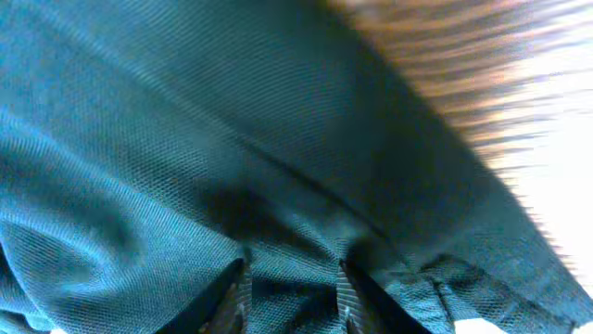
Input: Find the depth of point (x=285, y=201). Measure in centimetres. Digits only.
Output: 8.8
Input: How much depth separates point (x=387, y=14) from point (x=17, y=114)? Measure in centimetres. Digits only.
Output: 2.3
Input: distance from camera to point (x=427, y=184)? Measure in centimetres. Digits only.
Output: 8.0
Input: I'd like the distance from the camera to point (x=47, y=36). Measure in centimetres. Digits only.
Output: 7.2
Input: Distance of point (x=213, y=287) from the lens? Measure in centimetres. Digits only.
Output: 7.2
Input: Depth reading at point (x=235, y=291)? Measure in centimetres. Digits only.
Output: 7.6
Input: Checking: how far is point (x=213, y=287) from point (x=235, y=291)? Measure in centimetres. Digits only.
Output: 0.6
